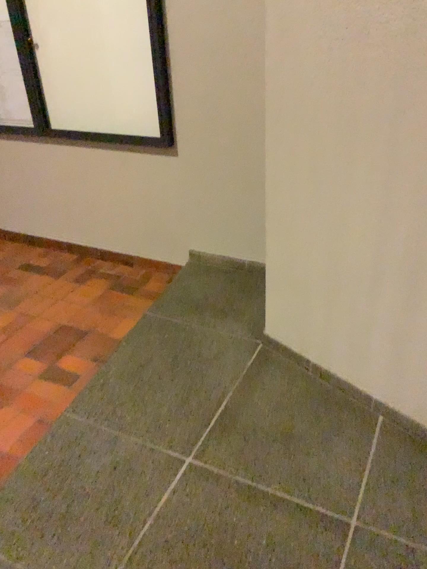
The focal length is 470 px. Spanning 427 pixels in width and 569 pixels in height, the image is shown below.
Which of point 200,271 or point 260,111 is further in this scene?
point 200,271

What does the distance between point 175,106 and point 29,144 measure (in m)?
1.24

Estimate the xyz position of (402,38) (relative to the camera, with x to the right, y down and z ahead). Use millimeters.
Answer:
(509, -645, 1271)

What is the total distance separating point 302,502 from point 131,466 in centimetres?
60

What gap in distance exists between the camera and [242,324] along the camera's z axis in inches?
94.6

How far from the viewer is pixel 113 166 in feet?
9.92

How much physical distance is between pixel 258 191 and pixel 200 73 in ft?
2.24

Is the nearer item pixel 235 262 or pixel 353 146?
pixel 353 146

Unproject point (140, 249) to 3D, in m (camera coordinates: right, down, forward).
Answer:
(-0.49, -0.20, 3.24)

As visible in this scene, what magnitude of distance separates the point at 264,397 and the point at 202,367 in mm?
333

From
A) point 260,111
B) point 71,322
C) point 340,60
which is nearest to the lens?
point 340,60

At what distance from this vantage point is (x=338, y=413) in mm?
1847

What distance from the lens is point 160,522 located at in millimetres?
1494

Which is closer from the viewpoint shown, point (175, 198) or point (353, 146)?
point (353, 146)

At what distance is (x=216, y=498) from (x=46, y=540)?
1.76 ft

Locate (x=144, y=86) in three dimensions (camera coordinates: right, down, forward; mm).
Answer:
(-379, -1068, 2641)

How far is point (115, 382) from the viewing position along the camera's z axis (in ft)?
6.79

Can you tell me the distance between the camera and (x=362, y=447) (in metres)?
1.71

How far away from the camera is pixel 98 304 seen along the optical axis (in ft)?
9.58

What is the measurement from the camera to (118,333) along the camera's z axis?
2.66 m

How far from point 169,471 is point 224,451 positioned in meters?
0.21

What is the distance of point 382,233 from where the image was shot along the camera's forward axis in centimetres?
154

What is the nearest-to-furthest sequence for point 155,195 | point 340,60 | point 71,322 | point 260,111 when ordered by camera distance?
1. point 340,60
2. point 260,111
3. point 71,322
4. point 155,195
